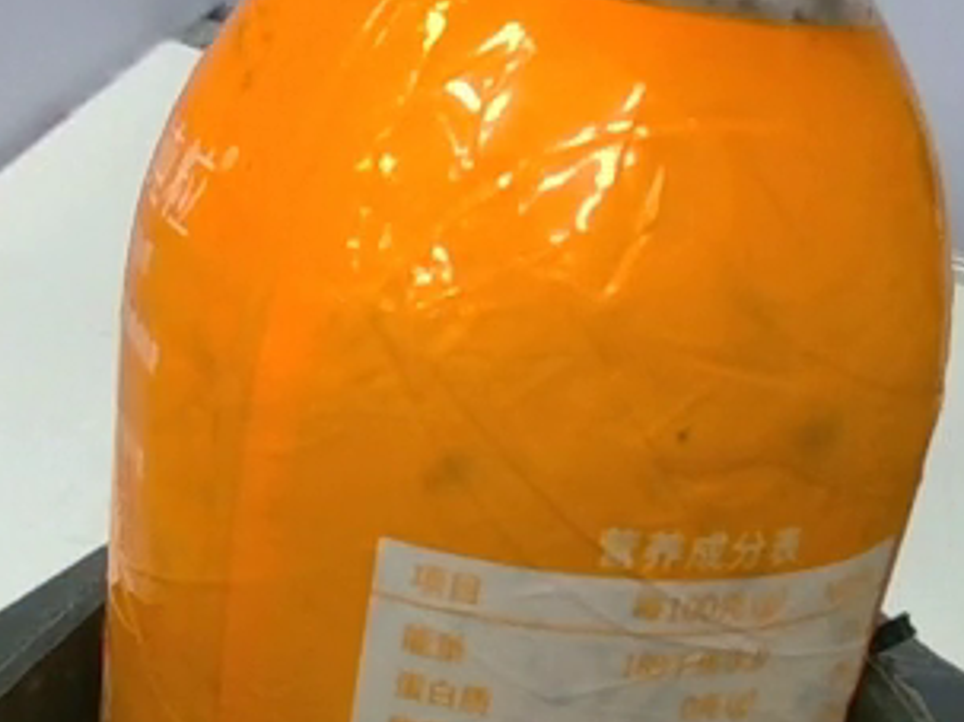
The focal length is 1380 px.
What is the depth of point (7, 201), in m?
0.892
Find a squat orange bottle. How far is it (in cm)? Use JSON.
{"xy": [542, 259], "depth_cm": 7.9}
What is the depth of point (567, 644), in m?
0.085
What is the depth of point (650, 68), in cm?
8.0
